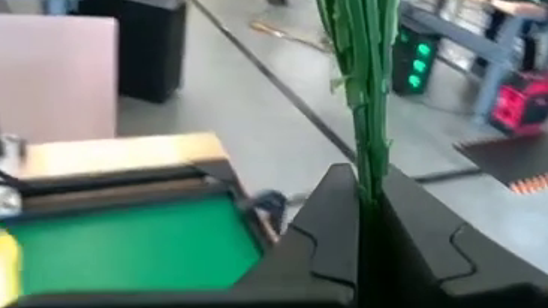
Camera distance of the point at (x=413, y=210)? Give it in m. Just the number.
0.08
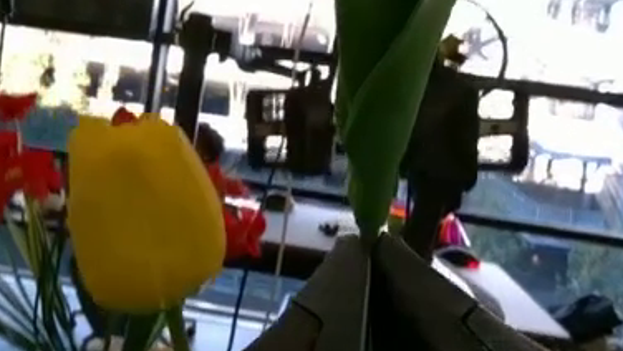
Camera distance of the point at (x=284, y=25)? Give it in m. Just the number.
3.43
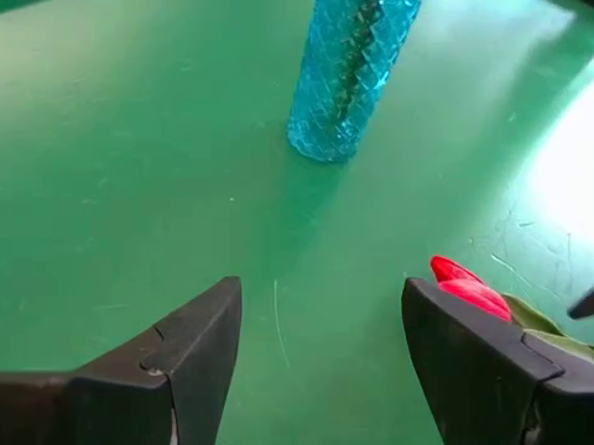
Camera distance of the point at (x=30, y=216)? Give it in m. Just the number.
0.22
